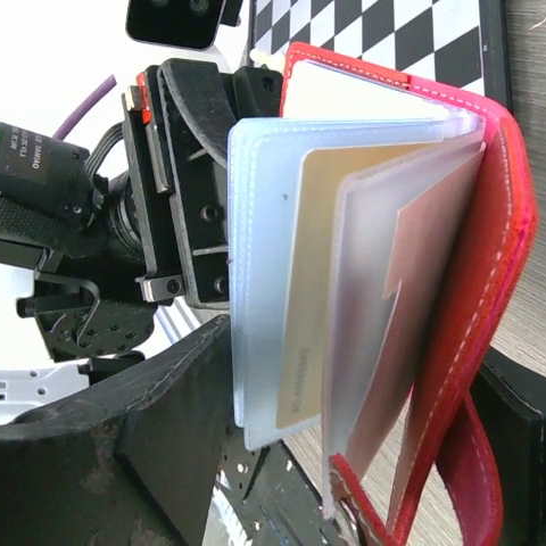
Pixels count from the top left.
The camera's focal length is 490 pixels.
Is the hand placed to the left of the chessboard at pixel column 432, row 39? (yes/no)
Yes
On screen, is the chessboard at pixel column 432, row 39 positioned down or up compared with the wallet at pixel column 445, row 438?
Up
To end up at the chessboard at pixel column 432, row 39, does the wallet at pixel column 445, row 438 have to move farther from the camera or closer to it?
Farther
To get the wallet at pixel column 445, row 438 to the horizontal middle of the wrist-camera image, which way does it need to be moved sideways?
Left
